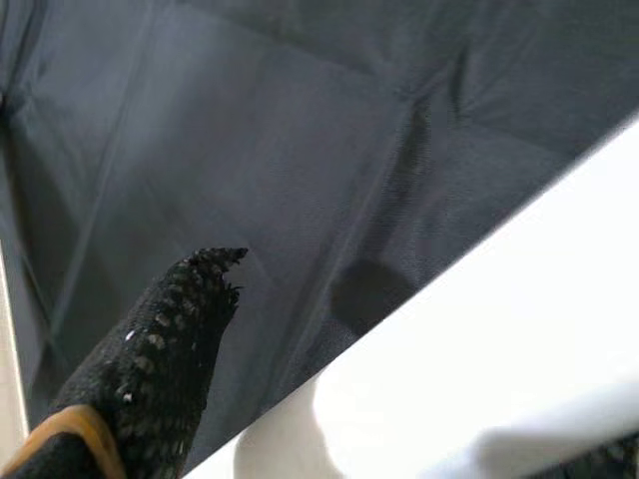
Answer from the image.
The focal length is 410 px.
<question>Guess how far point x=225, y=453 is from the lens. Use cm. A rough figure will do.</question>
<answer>It's 9 centimetres away.</answer>
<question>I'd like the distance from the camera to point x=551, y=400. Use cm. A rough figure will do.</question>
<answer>Looks like 5 centimetres.</answer>
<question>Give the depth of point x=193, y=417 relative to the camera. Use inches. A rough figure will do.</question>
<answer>That's 3 inches.</answer>
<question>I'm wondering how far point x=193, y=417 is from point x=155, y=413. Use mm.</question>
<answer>The distance is about 11 millimetres.</answer>
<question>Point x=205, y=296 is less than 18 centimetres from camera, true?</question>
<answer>Yep</answer>
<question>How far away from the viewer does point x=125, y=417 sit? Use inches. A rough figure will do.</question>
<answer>The depth is 2 inches.</answer>
